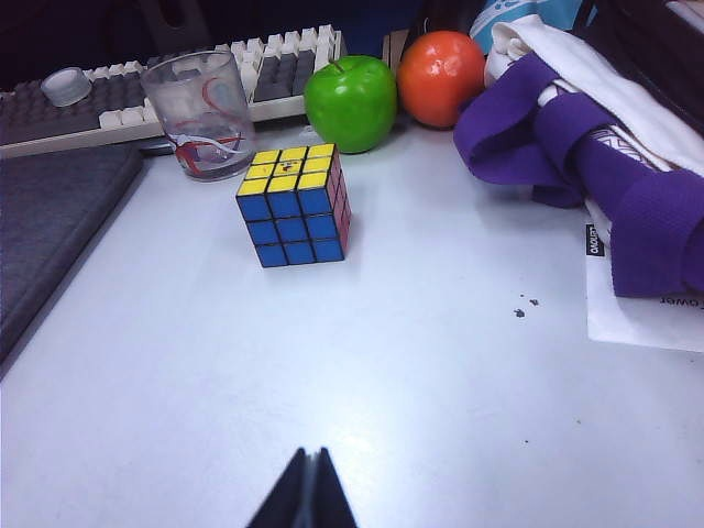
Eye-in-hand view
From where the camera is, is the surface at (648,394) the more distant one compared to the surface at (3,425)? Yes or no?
No.

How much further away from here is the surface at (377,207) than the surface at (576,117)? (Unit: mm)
93 mm.

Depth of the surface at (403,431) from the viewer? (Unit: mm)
227 mm.

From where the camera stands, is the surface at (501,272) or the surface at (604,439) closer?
The surface at (604,439).

